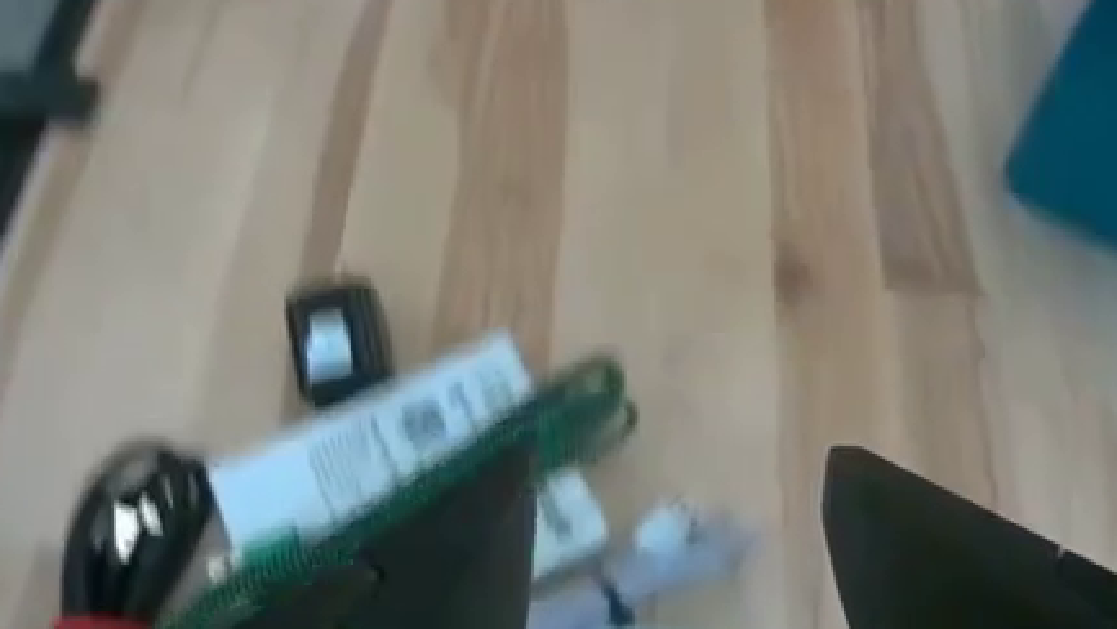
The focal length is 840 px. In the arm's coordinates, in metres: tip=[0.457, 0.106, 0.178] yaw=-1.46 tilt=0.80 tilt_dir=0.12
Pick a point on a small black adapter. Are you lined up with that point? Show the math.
Small black adapter: pixel (336, 338)
Going straight down, the gripper lands at: (642, 621)
Offset right in the picture ≈ -0.105 m
Offset up in the picture ≈ 0.091 m
Picture right, in the arm's axes = (cos(yaw), sin(yaw)) = (cos(-1.46), sin(-1.46)) = (0.111, -0.994)
Picture up, in the arm's axes = (-sin(yaw), cos(yaw)) = (0.994, 0.111)
Move = offset right × picture right + offset up × picture up = -0.105 × (0.111, -0.994) + 0.091 × (0.994, 0.111) = (0.079, 0.114) m
Target = tip + move = (0.457, 0.106) + (0.079, 0.114) = (0.536, 0.220) m
Distance to move = √(0.079² + 0.114²) = 0.139 m
Lined up (within 0.02 m)? 0.139 ≥ 0.02, so no
